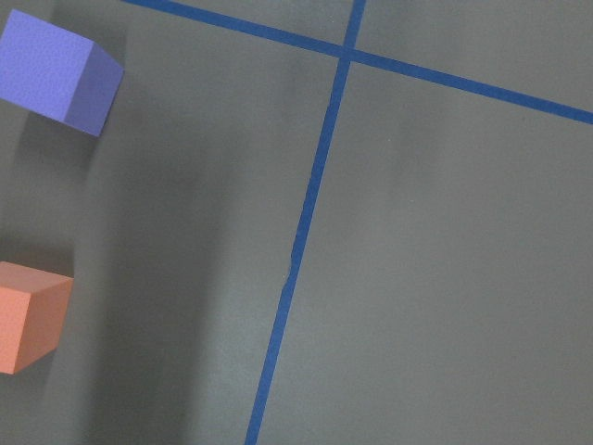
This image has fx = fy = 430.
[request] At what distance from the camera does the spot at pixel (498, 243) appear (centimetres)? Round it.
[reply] 38
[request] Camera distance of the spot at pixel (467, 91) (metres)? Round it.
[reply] 0.37
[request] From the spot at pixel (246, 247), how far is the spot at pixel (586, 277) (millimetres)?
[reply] 304
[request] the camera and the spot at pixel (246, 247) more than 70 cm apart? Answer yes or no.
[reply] no
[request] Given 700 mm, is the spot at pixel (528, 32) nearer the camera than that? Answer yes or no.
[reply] yes
